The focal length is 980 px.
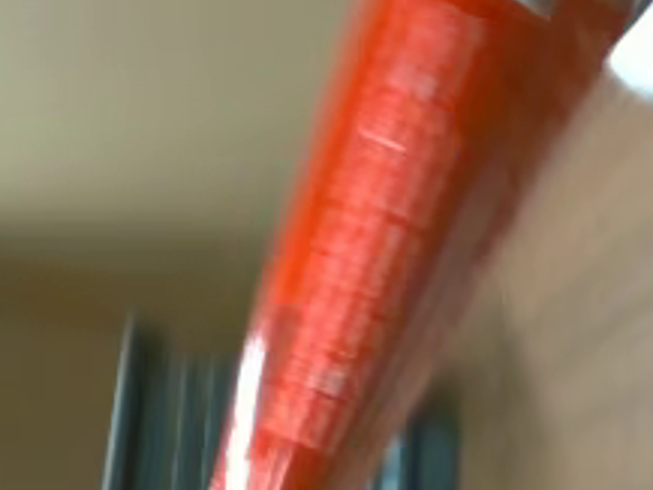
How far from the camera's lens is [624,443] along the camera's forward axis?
0.517 m

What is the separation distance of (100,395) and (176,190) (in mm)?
295

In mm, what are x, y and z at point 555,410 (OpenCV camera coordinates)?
(137, 102, 610)

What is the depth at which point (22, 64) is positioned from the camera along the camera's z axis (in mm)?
746

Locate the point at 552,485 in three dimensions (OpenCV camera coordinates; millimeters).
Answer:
(134, 146, 600)

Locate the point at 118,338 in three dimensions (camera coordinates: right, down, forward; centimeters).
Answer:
(-24.6, 11.0, 112.6)

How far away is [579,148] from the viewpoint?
632 mm

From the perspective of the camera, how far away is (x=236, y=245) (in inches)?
42.64

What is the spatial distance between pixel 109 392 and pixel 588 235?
2.228 feet

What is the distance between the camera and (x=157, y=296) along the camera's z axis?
114.3 cm

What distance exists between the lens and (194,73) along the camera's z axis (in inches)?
29.87

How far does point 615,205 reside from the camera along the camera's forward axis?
57.1cm

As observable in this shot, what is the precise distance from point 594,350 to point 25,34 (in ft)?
1.484

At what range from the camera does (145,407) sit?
0.739 m

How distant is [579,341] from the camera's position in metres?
0.590
